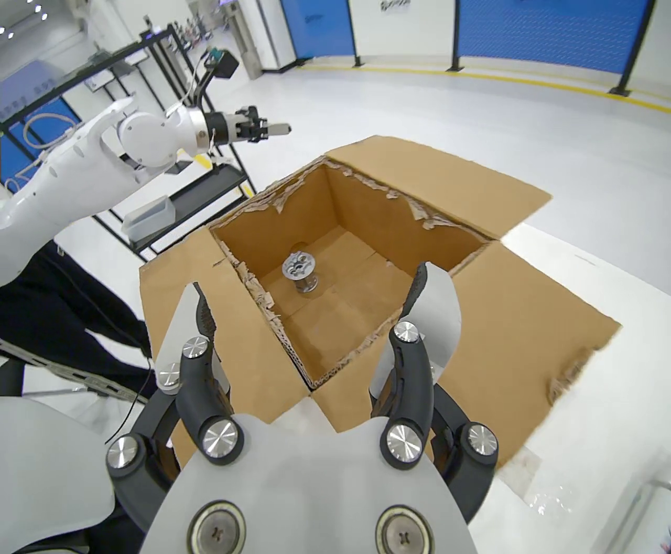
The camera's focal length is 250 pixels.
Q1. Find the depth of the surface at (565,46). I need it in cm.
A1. approx. 165 cm

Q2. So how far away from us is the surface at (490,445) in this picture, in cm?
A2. approx. 7 cm

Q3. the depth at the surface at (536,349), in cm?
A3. approx. 19 cm

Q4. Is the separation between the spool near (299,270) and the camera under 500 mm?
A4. yep

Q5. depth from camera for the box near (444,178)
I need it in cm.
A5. approx. 32 cm

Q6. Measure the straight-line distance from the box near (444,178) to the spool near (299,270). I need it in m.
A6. approx. 0.25 m

